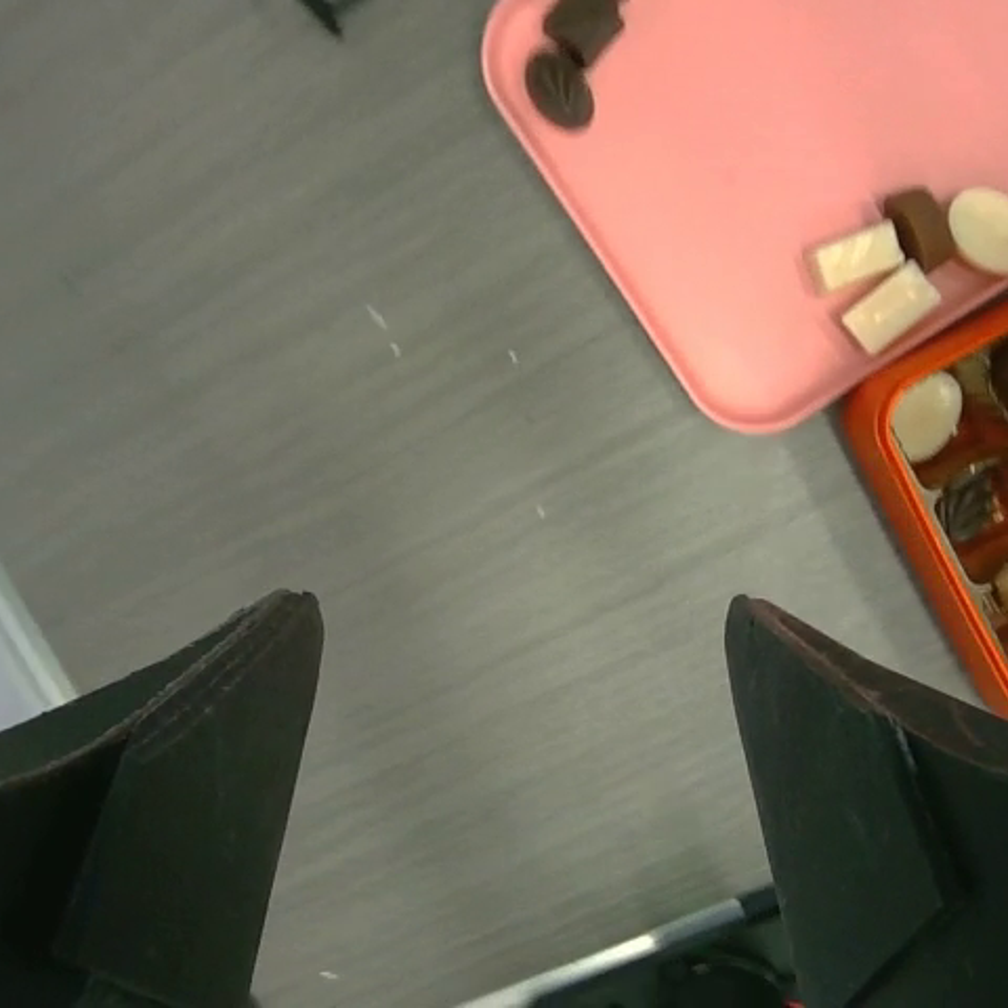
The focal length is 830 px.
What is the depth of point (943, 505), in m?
0.350
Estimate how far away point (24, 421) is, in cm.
41.1
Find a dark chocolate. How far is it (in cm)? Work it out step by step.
Pixel: (559, 89)
Endpoints: (540, 52), (578, 129)
Size in pixels = √((578 - 540)² + (129 - 52)²) = 86 px
Real size ≈ 3.4 cm
Depth = focal length · real size / size in pixels = 830 · 3.4 / 86 = 32.8 cm
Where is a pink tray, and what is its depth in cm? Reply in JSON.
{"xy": [750, 135], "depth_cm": 35.0}
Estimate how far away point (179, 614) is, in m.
0.418
